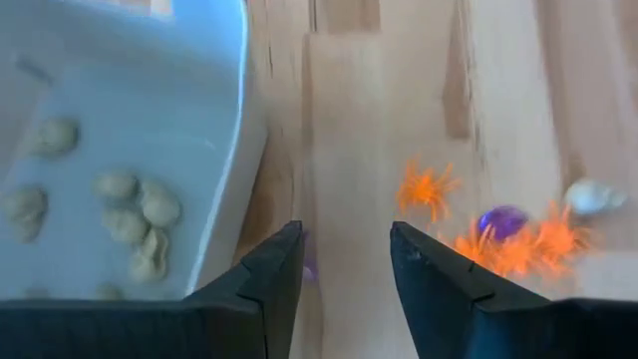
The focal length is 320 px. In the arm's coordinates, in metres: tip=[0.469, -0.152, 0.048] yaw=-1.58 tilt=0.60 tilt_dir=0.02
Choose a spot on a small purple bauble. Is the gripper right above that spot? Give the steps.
Small purple bauble: at (501, 220)
Where the gripper would land: (344, 246)
Gap right in the picture: about 0.078 m
Gap up in the picture: about 0.012 m
Picture right, in the arm's axes = (cos(yaw), sin(yaw)) = (cos(-1.58), sin(-1.58)) = (-0.009, -1.000)
Picture up, in the arm's axes = (-sin(yaw), cos(yaw)) = (1.000, -0.009)
Move = gap right * picture right + gap up * picture up = 0.078 * (-0.009, -1.000) + 0.012 * (1.000, -0.009) = (0.011, -0.078) m
Target = tip + move = (0.469, -0.152) + (0.011, -0.078) = (0.480, -0.230) m
Length of the move = sqrt(0.011^2 + (-0.078)^2) = 0.079 m
Lined up (within 0.02 m)? 0.079 >= 0.02, so no
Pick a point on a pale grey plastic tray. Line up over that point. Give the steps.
Pale grey plastic tray: at (120, 120)
Where the gripper would land: (344, 246)
Gap right in the picture: about -0.117 m
Gap up in the picture: about 0.066 m
Picture right, in the arm's axes = (cos(yaw), sin(yaw)) = (cos(-1.58), sin(-1.58)) = (-0.009, -1.000)
Picture up, in the arm's axes = (-sin(yaw), cos(yaw)) = (1.000, -0.009)
Move = gap right * picture right + gap up * picture up = -0.117 * (-0.009, -1.000) + 0.066 * (1.000, -0.009) = (0.067, 0.116) m
Target = tip + move = (0.469, -0.152) + (0.067, 0.116) = (0.536, -0.036) m
Length of the move = sqrt(0.067^2 + 0.116^2) = 0.134 m
Lined up to begin with (within 0.02 m)? 0.134 >= 0.02, so no
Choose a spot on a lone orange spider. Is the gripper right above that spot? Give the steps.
Lone orange spider: at (427, 188)
Where the gripper would land: (344, 246)
Gap right in the picture: about 0.042 m
Gap up in the picture: about 0.028 m
Picture right, in the arm's axes = (cos(yaw), sin(yaw)) = (cos(-1.58), sin(-1.58)) = (-0.009, -1.000)
Picture up, in the arm's axes = (-sin(yaw), cos(yaw)) = (1.000, -0.009)
Move = gap right * picture right + gap up * picture up = 0.042 * (-0.009, -1.000) + 0.028 * (1.000, -0.009) = (0.028, -0.042) m
Target = tip + move = (0.469, -0.152) + (0.028, -0.042) = (0.497, -0.194) m
Length of the move = sqrt(0.028^2 + (-0.042)^2) = 0.050 m
Lined up (within 0.02 m)? 0.050 >= 0.02, so no
